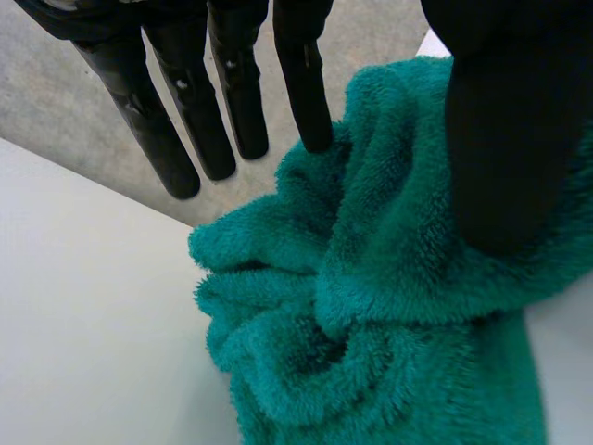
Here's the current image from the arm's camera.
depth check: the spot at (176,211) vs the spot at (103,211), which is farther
The spot at (176,211).
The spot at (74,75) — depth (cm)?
~43.2 centimetres.
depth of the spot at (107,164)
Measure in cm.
~45.4 centimetres.
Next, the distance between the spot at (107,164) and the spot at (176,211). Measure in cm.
~10.3 centimetres.
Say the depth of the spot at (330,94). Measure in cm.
~44.5 centimetres.
